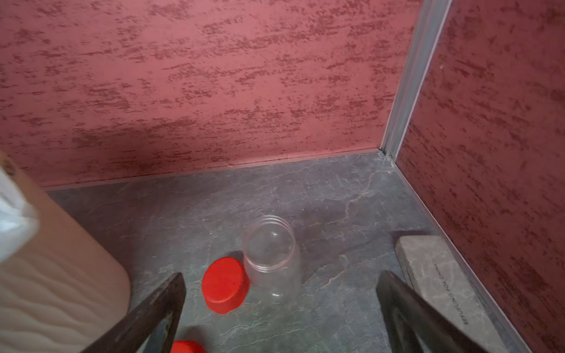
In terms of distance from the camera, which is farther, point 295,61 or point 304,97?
point 304,97

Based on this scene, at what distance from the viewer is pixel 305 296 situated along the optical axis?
300 millimetres

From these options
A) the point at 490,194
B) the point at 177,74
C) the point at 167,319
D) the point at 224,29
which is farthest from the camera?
the point at 177,74

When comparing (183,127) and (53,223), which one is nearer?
(53,223)

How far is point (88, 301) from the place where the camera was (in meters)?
0.243

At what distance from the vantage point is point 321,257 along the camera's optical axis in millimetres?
340

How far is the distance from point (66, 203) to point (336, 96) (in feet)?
2.326

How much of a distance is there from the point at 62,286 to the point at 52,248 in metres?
0.040

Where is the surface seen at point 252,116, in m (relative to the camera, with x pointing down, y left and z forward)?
(-0.124, 0.063, 0.471)

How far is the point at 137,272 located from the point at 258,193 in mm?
259

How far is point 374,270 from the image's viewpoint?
31.7 centimetres

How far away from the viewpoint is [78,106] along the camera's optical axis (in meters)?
0.431

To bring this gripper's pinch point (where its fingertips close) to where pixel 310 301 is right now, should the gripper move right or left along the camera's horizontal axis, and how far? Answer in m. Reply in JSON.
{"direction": "right", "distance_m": 0.046}

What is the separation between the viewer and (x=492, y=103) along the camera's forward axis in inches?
11.36

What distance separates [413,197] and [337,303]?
10.27 inches

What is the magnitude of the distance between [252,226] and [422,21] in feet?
1.501

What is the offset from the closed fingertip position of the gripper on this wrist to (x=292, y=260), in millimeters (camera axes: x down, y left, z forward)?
(43, -15, 133)

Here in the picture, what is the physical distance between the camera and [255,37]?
37.2cm

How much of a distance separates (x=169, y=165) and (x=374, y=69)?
1.826 ft

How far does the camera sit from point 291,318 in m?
0.283

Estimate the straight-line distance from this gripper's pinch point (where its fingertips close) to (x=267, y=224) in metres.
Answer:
0.163

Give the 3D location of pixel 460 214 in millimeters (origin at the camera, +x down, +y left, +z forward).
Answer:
(71, -330, 359)

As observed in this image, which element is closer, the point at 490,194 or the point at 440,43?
the point at 490,194

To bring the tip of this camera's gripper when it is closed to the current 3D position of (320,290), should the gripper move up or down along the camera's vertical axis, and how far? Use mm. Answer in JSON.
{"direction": "down", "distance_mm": 118}

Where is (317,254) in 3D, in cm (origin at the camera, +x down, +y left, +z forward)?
(13.2, -6.6, 34.5)

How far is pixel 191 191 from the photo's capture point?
1.579 feet

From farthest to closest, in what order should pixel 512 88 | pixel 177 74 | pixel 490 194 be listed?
pixel 177 74 > pixel 490 194 > pixel 512 88
